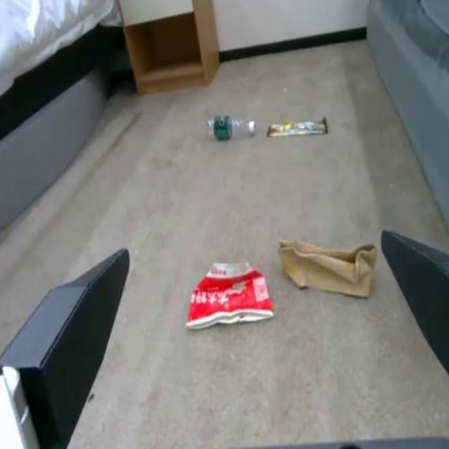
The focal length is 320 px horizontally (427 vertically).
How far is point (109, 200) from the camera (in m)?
1.011
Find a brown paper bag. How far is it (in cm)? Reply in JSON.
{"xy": [328, 268], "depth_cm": 60.4}
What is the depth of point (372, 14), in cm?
130.9
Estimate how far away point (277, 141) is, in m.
1.076
